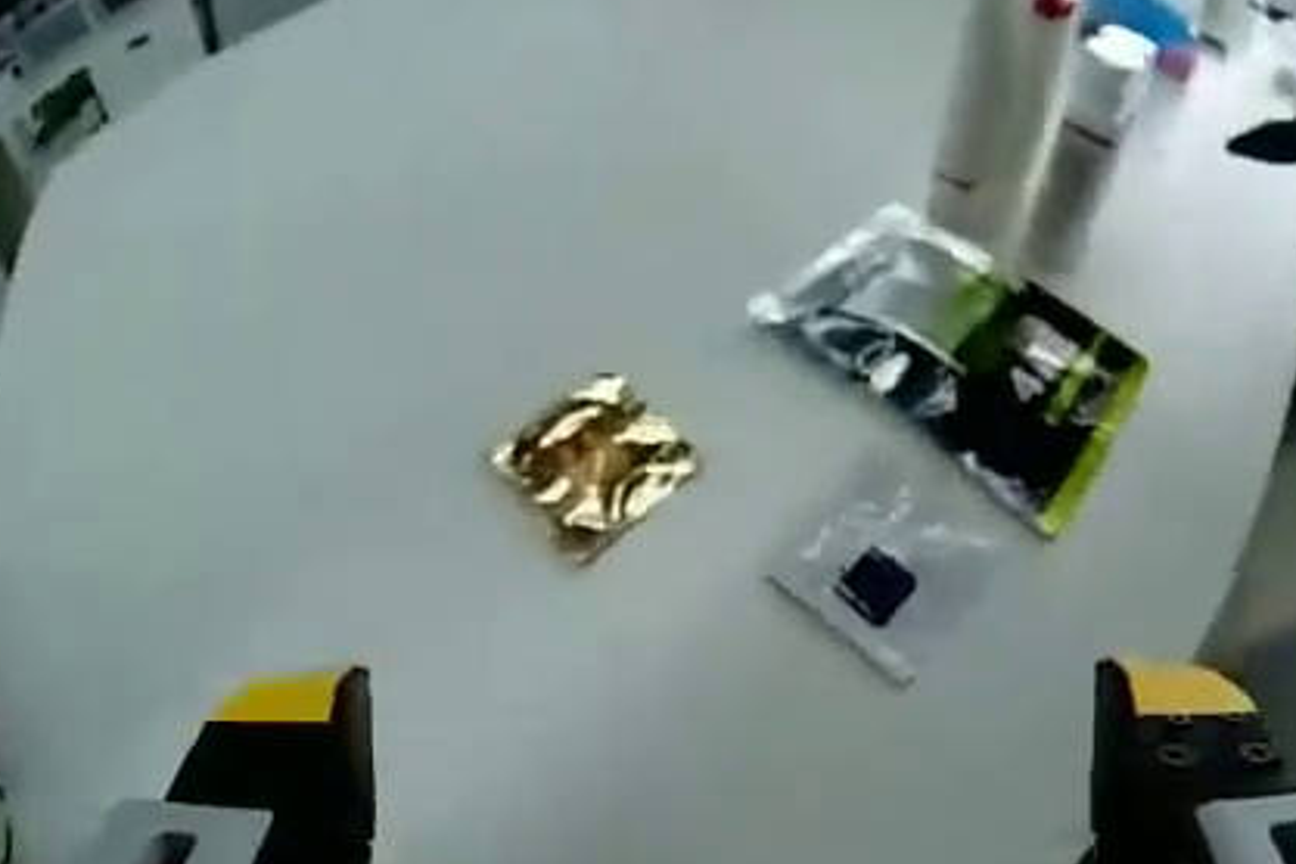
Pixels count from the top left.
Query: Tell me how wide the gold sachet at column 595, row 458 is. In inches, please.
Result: 2.3
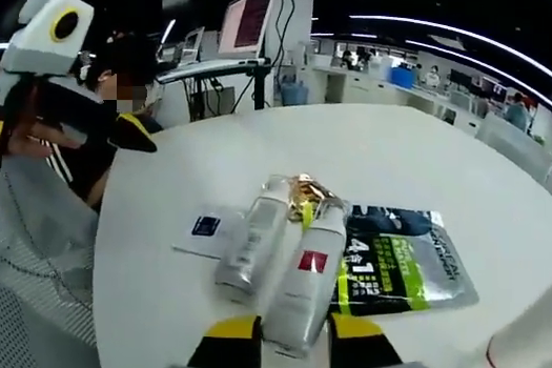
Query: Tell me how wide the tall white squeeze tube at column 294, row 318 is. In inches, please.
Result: 1.1
